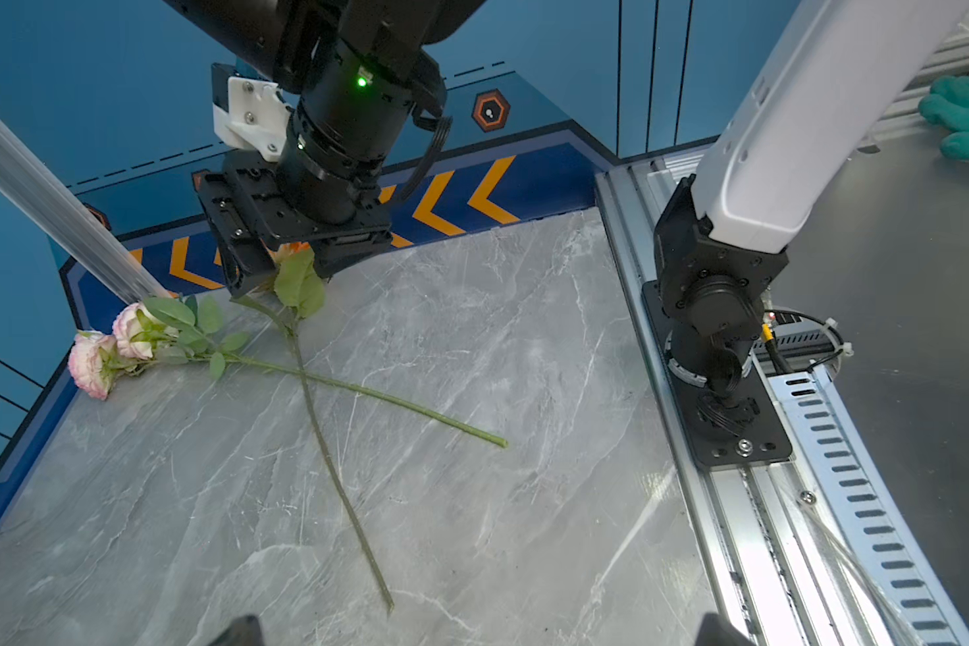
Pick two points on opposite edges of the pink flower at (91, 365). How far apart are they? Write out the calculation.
True size ≈ 7.3 cm
Endpoints: (90, 394), (93, 332)
Size in pixels = √((93 - 90)² + (394 - 332)²) = 62 px
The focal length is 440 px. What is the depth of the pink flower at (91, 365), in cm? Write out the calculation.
Depth = focal length · true size / size in pixels = 440 · 7.3 / 62 = 51.8 cm
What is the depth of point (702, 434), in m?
0.361
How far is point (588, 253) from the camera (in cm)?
51.8
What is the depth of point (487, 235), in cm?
58.0
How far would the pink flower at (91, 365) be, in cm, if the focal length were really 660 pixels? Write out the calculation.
Depth = focal length · true size / size in pixels = 660 · 7.3 / 62 = 77.7 cm
